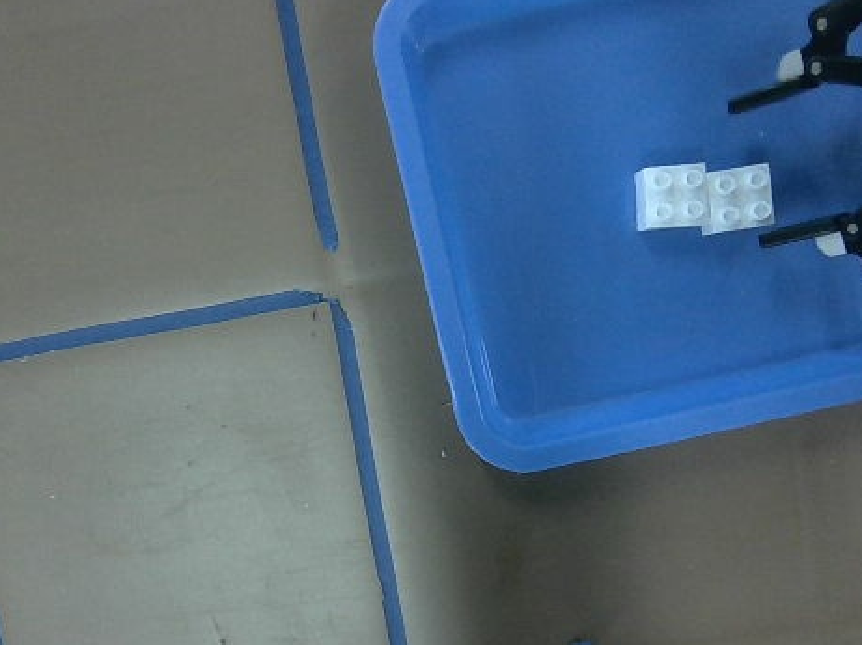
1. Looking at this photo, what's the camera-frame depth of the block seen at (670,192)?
45.8 cm
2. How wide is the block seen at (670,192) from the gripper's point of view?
3.6 cm
